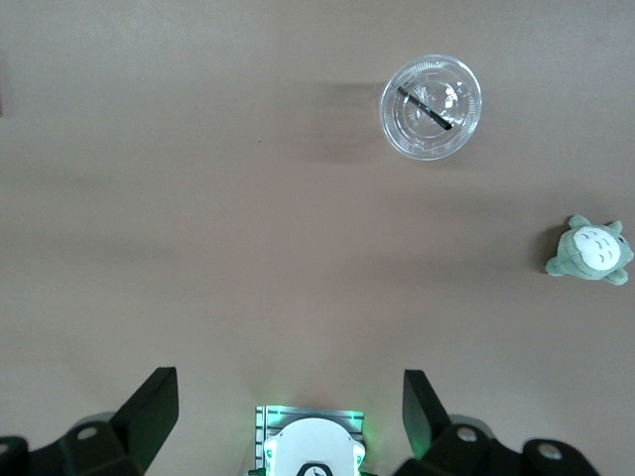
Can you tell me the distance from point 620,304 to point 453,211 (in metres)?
0.324

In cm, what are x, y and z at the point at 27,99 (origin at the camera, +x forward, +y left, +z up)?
(50.5, 38.9, 18.6)

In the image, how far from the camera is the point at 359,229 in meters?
0.566

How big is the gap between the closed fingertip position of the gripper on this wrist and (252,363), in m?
0.525

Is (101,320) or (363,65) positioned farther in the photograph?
(101,320)

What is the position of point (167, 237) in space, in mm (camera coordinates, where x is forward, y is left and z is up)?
(574, 229, 3)

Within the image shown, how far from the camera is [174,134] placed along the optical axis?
1.705 feet

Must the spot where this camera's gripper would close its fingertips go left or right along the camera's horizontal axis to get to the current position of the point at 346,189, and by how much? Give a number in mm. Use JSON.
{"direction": "right", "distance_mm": 49}

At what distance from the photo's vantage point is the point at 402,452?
0.727 metres

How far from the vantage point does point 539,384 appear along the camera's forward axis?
663mm

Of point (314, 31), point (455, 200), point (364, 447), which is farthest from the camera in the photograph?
point (364, 447)

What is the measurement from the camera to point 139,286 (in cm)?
60.4

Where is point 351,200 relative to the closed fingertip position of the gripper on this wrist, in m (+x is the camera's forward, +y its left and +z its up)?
(0.387, -0.056, 0.115)

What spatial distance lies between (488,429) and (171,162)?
2.342ft

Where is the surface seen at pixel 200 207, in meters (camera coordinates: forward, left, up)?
(0.557, 0.173, 0.046)

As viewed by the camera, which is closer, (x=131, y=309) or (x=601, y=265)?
(x=601, y=265)

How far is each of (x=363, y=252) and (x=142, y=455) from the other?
47.8 centimetres

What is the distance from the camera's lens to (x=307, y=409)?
691mm

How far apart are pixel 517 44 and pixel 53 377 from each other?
89.0 centimetres

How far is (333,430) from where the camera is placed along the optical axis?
672mm

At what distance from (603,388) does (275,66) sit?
2.472ft

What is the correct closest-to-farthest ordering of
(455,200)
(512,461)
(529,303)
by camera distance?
(512,461), (455,200), (529,303)

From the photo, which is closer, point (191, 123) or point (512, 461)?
point (512, 461)

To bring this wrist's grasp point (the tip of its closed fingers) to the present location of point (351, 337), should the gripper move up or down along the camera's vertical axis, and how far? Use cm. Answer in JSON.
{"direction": "down", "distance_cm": 10.2}

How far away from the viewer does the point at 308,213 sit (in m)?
0.558

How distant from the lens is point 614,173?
20.93 inches

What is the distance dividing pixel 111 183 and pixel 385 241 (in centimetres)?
40.4
